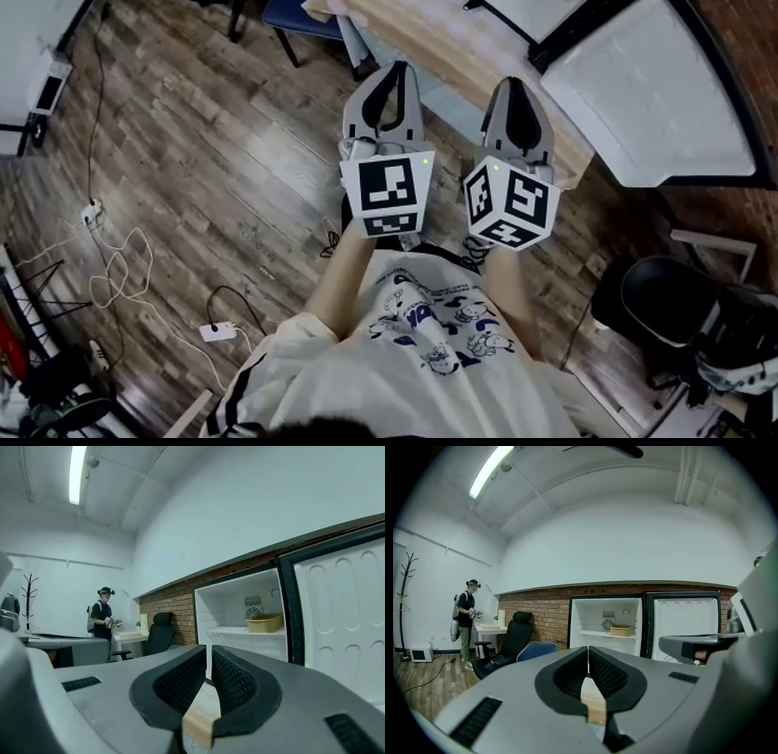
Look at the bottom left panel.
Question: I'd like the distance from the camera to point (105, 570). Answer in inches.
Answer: Point (105, 570) sits about 95.6 inches away.

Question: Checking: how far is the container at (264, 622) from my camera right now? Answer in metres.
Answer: That's 0.372 metres.

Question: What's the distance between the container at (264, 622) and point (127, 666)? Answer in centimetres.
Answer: Roughly 42.0 centimetres in a straight line.

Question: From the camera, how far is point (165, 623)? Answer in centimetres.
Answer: I'd estimate 147.2 centimetres.

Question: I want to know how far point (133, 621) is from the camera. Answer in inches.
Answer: Around 106.0 inches.

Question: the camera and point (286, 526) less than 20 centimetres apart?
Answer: No

